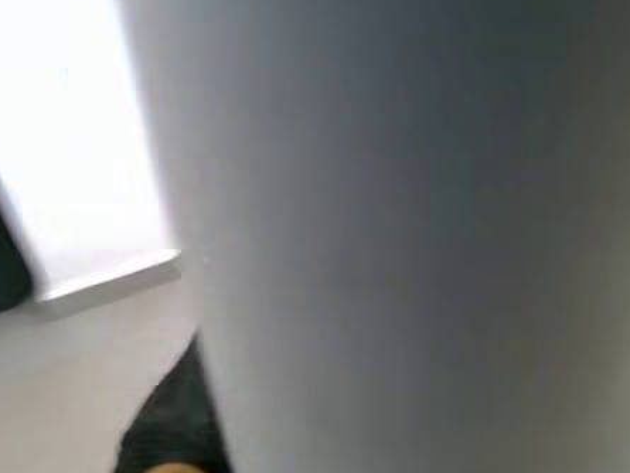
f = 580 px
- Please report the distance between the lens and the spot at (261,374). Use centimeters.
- About 6.5 centimeters
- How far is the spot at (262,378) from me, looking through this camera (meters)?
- About 0.065 meters
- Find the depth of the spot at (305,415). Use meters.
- About 0.064 meters
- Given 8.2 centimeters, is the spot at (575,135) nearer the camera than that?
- Yep
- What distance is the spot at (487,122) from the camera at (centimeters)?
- About 4.5 centimeters
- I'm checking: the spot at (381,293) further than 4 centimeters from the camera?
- Yep
